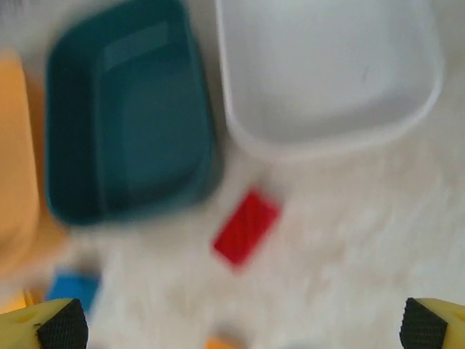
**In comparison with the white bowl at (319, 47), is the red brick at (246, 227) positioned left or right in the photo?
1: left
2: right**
1: left

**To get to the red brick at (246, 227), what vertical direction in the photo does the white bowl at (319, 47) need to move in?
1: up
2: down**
2: down

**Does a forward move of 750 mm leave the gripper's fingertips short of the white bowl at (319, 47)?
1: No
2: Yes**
1: No

